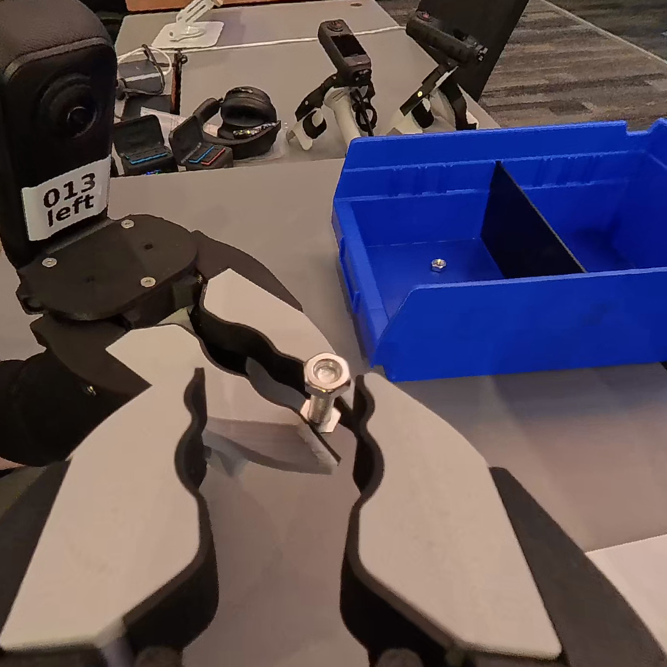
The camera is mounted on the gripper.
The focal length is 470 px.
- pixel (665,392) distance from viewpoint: 15 inches.
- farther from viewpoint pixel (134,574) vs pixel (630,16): Pixel (630,16).
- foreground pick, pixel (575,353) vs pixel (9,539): Pixel (9,539).
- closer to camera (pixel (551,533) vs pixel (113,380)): Pixel (551,533).
